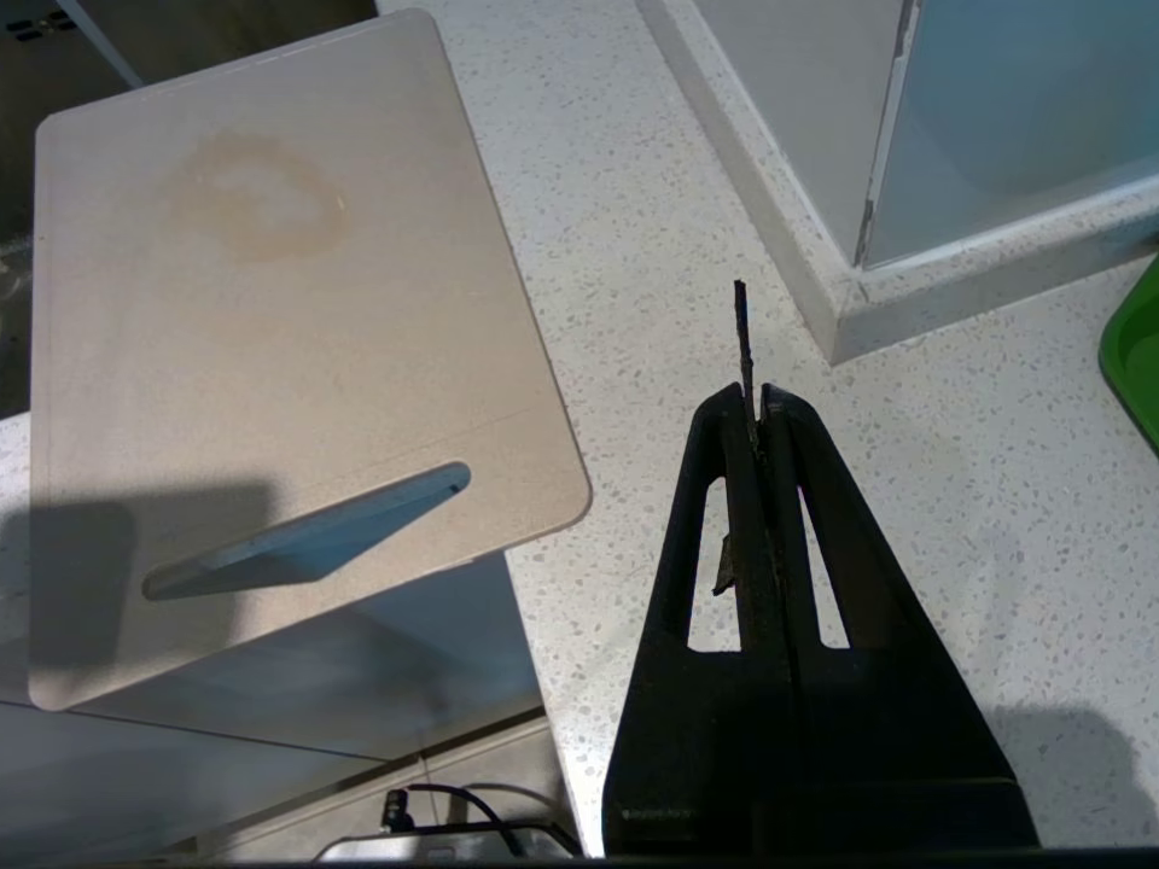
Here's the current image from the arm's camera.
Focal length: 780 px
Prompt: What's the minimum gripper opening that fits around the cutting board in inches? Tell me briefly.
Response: Somewhere near 10 inches.

